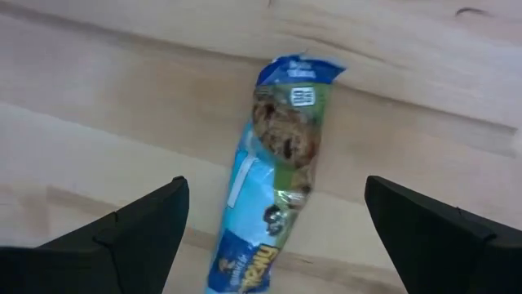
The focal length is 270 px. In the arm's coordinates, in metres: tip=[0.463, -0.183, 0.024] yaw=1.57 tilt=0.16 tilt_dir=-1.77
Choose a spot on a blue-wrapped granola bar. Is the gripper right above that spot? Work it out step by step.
Blue-wrapped granola bar: pixel (277, 176)
Spot straight below the gripper: (286, 180)
Error right in the picture ≈ -0.004 m
Error up in the picture ≈ 0.002 m
Picture right, in the arm's axes = (cos(yaw), sin(yaw)) = (cos(1.57), sin(1.57)) = (0.001, 1.000)
Picture up, in the arm's axes = (-sin(yaw), cos(yaw)) = (-1.000, 0.001)
Move = error right × picture right + error up × picture up = -0.004 × (0.001, 1.000) + 0.002 × (-1.000, 0.001) = (-0.002, -0.004) m
Target = tip + move = (0.463, -0.183) + (-0.002, -0.004) = (0.461, -0.187) m
Distance to move = √((-0.002)² + (-0.004)²) = 0.004 m
Lined up (within 0.02 m)? 0.004 < 0.02, so yes
